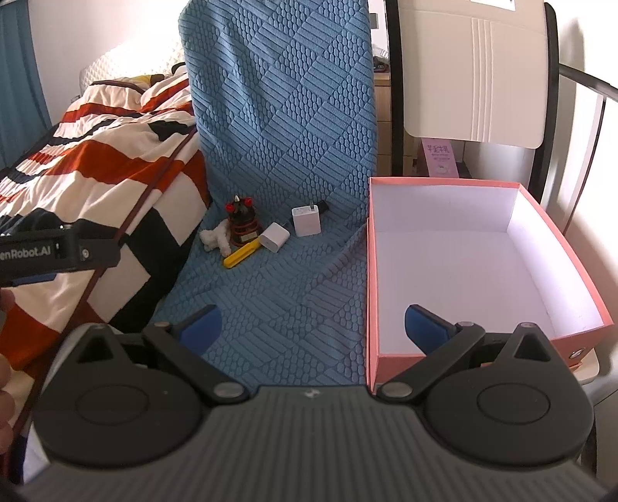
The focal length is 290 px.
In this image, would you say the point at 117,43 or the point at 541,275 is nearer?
the point at 541,275

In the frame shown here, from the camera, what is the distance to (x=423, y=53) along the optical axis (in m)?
0.354

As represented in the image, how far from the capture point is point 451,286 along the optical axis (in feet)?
1.341

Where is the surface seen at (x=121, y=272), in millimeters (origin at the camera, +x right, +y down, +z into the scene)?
(-310, 49, 379)

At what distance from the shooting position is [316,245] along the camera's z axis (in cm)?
52.7

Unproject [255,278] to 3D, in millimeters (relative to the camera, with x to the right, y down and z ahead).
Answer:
(-102, 64, 481)

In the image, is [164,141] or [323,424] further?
[164,141]

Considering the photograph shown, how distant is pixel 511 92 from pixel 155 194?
2.138ft

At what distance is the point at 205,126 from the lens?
0.487 metres

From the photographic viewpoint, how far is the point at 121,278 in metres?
0.379

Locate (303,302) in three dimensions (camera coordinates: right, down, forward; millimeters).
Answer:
(-16, 94, 435)

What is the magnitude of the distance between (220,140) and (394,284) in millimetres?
410

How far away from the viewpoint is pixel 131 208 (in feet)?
1.342

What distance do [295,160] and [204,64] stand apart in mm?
256

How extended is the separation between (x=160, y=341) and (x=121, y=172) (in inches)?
20.52

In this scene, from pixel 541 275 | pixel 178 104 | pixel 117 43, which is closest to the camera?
pixel 541 275

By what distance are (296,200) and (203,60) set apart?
333 mm

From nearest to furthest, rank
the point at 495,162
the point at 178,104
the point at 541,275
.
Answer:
the point at 541,275 → the point at 178,104 → the point at 495,162

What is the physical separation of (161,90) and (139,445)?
3.949 ft

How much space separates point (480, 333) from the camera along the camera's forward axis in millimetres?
76

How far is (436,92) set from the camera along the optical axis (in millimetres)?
386

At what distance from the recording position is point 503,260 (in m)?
0.428

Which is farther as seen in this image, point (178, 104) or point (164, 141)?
point (178, 104)
